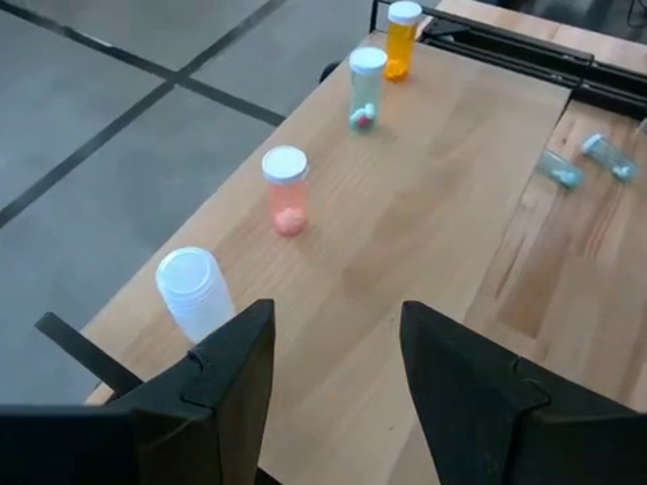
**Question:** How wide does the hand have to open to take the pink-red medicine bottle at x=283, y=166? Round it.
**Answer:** Around 2 cm

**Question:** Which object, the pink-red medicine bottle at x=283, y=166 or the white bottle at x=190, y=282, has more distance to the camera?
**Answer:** The pink-red medicine bottle

